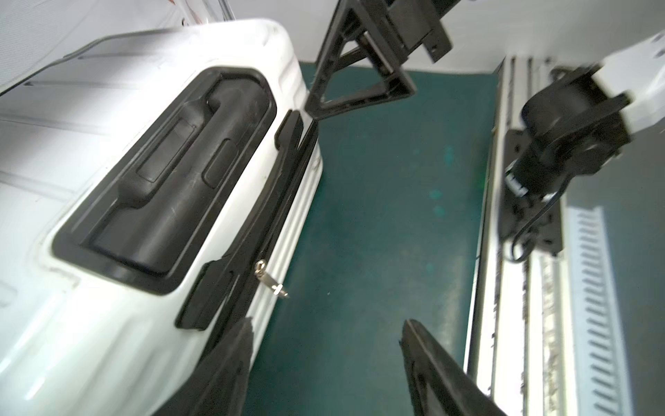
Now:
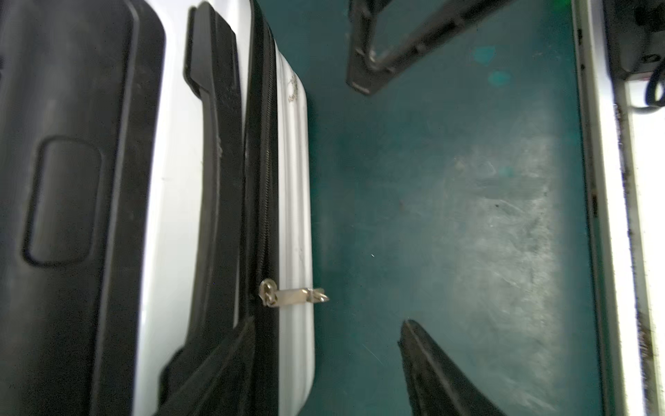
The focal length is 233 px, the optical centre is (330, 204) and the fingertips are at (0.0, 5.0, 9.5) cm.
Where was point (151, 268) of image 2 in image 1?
[224, 213]
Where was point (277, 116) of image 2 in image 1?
[304, 174]
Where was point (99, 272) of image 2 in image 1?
[214, 196]
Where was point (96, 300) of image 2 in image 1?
[207, 207]
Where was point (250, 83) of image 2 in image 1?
[299, 151]
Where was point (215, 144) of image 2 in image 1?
[278, 171]
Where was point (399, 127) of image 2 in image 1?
[374, 215]
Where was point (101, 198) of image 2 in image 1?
[227, 168]
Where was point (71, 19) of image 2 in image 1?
[251, 98]
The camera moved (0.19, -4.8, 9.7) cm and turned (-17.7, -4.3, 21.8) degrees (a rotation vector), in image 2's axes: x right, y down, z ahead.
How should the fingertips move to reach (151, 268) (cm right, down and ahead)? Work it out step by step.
Match in image 1: (224, 213)
Lens distortion: small
With the camera's turn undone = (224, 213) rotated by (17.7, 4.3, -21.8) degrees = (240, 178)
Disparity in y = 178 - 268 = -90 px
Pixels from centre = 178 - 204 = -26 px
Depth = (focal length × move down - pixels from centre × move ahead) / disparity = (233 × (-4.8) - (-26) × 9.7) / (-90) = (-1118.4 - (-252.2)) / (-90) = -866.2 / (-90) = 9.6 cm
Right of the camera ≈ -7.5 cm
Down from the camera ≈ 2.5 cm
Offset = (right, down, depth) - fingertips = (-7.5, 2.5, 9.6) - (0.0, 5.0, 9.5) = (-7.5, -2.5, 0.1) cm
Between the fingers? no
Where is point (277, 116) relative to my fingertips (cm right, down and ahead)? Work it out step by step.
Match in image 1: (304, 174)
Lens distortion: small, but non-square pixels can throw off triangulation
Depth by eye ≈ 18.1 cm
Right of the camera ≈ -4.1 cm
Down from the camera ≈ -6.4 cm
Offset = (right, down, depth) - fingertips = (-4.1, -6.4, 18.1) - (0.0, 5.0, 9.5) = (-4.1, -11.4, 8.6) cm
Between the fingers? no
